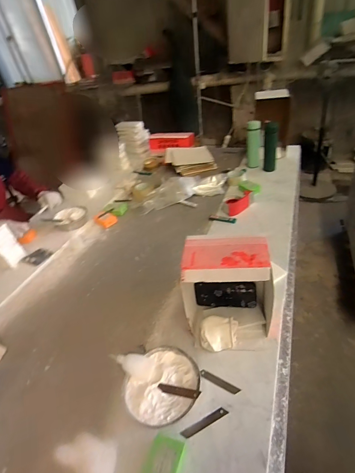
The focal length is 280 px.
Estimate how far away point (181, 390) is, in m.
0.568
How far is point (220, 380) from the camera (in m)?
0.621
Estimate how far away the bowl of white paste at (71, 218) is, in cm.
121.5
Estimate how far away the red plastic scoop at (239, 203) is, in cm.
115.6
